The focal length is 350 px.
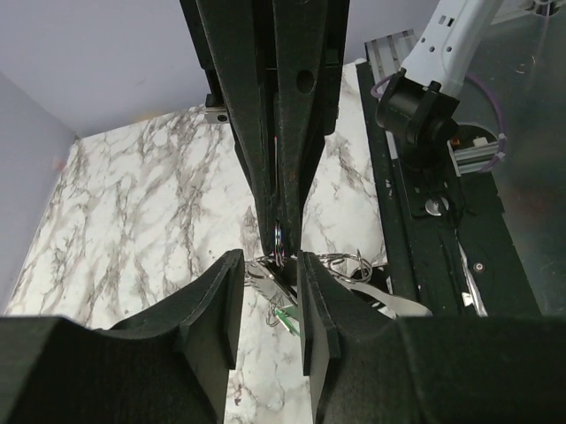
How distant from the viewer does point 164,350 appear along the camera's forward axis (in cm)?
6.0

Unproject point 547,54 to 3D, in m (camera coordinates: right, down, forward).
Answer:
(0.410, -0.254, 0.536)

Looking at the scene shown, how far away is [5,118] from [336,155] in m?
0.695

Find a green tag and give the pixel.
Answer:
(286,320)

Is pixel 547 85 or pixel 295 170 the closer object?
pixel 295 170

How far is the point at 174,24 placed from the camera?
653mm

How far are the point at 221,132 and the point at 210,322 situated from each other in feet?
2.127

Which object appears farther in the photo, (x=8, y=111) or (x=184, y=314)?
(x=8, y=111)

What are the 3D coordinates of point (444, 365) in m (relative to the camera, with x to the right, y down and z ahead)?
(0.014, 0.013, 0.031)

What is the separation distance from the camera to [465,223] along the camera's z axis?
1.487ft

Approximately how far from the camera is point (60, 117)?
837mm

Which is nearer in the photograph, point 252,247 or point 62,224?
point 252,247

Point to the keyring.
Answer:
(279,237)

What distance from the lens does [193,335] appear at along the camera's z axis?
0.252 ft

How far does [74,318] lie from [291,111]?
1.995 ft

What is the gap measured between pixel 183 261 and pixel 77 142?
522mm

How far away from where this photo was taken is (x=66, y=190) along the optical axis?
77.4 cm

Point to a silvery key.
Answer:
[263,272]

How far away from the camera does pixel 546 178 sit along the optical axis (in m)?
0.446

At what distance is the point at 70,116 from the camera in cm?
83.3
